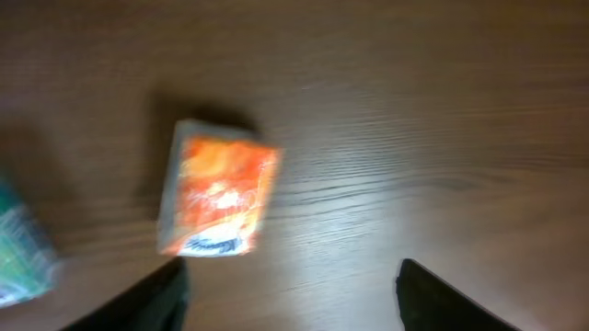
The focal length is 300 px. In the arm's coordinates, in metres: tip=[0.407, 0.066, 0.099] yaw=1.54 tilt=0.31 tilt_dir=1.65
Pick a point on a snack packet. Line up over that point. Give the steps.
Snack packet: pixel (222, 169)
Spot straight below the gripper: (249, 176)
Error right in the picture ≈ -0.014 m
Error up in the picture ≈ 0.007 m
Picture right, in the arm's axes = (cos(yaw), sin(yaw)) = (cos(1.54), sin(1.54)) = (0.031, 1.000)
Picture up, in the arm's axes = (-sin(yaw), cos(yaw)) = (-1.000, 0.031)
Move = error right × picture right + error up × picture up = -0.014 × (0.031, 1.000) + 0.007 × (-1.000, 0.031) = (-0.007, -0.014) m
Goal = tip + move = (0.407, 0.066) + (-0.007, -0.014) = (0.400, 0.052) m
Distance to move = √((-0.007)² + (-0.014)²) = 0.016 m
Already lined up (within 0.02 m)? 0.016 < 0.02, so yes
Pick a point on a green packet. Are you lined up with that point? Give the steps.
Green packet: pixel (28, 256)
Spot straight below the gripper: (249, 176)
Error right in the picture ≈ -0.114 m
Error up in the picture ≈ -0.034 m
Picture right, in the arm's axes = (cos(yaw), sin(yaw)) = (cos(1.54), sin(1.54)) = (0.031, 1.000)
Picture up, in the arm's axes = (-sin(yaw), cos(yaw)) = (-1.000, 0.031)
Move = error right × picture right + error up × picture up = -0.114 × (0.031, 1.000) + (-0.034) × (-1.000, 0.031) = (0.030, -0.115) m
Goal = tip + move = (0.407, 0.066) + (0.030, -0.115) = (0.437, -0.049) m
Distance to move = √(0.030² + (-0.115)²) = 0.119 m
Lined up (within 0.02 m)? 0.119 ≥ 0.02, so no
